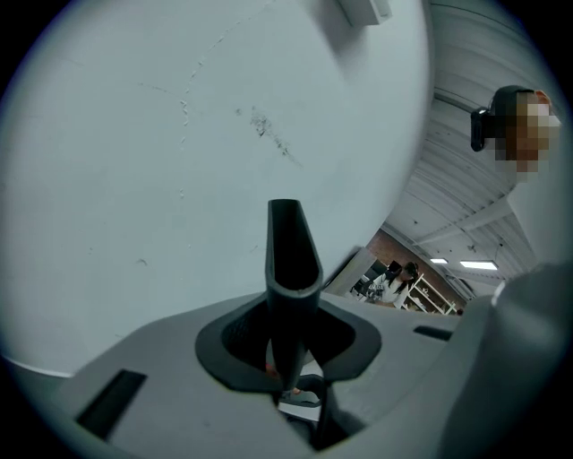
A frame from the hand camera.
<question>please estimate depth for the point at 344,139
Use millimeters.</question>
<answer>I'd estimate 208 millimeters.</answer>
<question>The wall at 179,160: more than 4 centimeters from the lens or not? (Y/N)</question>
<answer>Y</answer>
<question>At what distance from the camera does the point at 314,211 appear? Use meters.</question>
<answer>Around 0.28 meters.</answer>
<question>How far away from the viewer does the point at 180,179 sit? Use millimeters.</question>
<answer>About 100 millimeters from the camera.</answer>
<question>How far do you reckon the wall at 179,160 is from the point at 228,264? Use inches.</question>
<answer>Somewhere around 7 inches.</answer>
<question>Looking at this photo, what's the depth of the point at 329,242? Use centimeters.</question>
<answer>It's 49 centimeters away.</answer>
